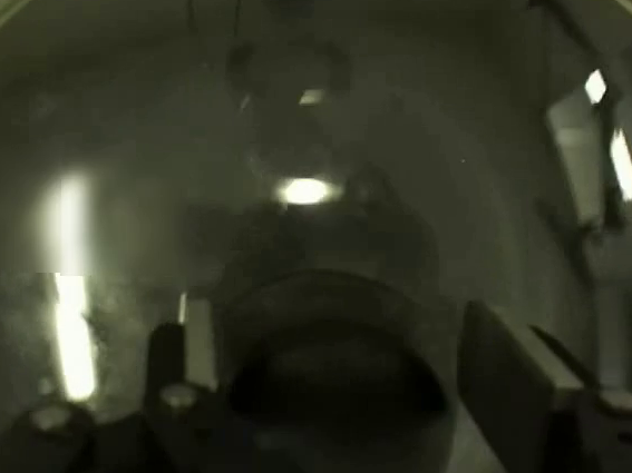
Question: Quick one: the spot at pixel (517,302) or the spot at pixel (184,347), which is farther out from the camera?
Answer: the spot at pixel (517,302)

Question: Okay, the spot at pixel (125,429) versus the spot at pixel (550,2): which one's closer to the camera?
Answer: the spot at pixel (125,429)

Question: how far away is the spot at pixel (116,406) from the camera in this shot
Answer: 21.8 cm

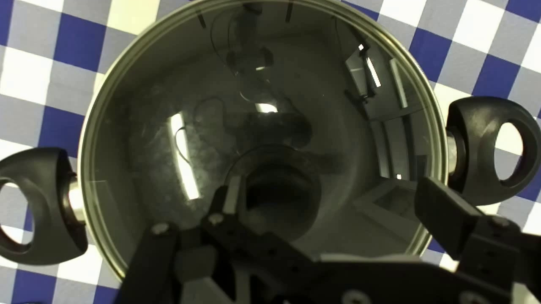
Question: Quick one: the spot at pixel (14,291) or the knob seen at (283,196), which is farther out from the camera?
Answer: the spot at pixel (14,291)

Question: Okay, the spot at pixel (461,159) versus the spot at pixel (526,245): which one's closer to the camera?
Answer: the spot at pixel (526,245)

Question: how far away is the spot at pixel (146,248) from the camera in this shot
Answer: 9.7 cm

